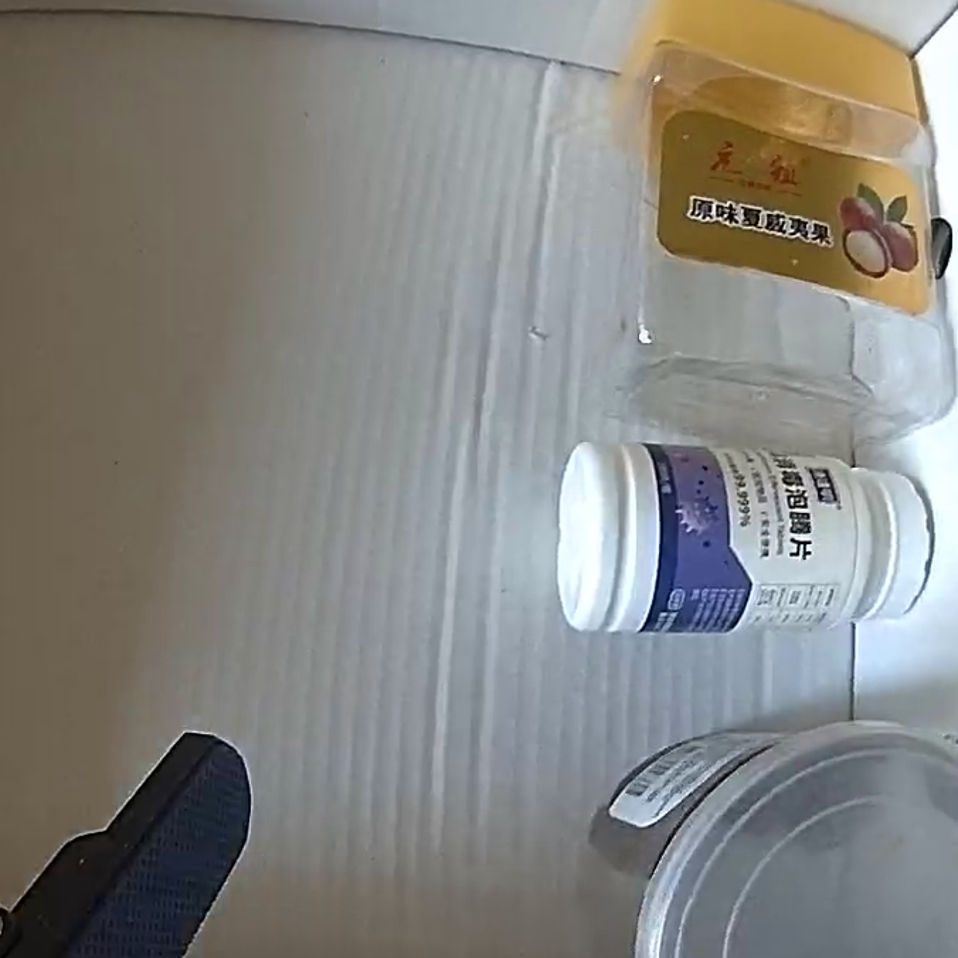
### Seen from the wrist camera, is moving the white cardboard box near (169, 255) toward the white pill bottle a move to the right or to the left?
right

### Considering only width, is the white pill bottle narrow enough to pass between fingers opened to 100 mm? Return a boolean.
true

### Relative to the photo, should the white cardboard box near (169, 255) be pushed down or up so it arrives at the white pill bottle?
down

